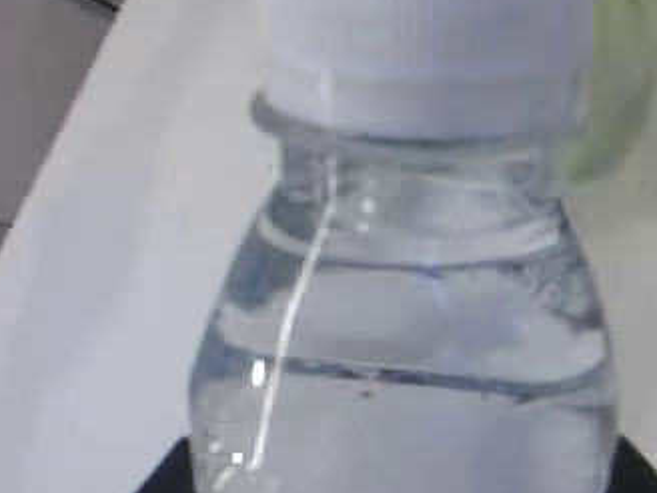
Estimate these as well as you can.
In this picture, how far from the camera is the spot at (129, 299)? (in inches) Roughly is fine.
27 in
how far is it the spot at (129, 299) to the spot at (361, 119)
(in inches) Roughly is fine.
24 in
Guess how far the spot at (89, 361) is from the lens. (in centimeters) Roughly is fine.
70 cm
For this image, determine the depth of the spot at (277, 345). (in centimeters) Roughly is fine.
9 cm
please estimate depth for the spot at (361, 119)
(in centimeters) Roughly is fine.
9 cm
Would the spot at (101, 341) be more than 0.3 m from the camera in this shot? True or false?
true
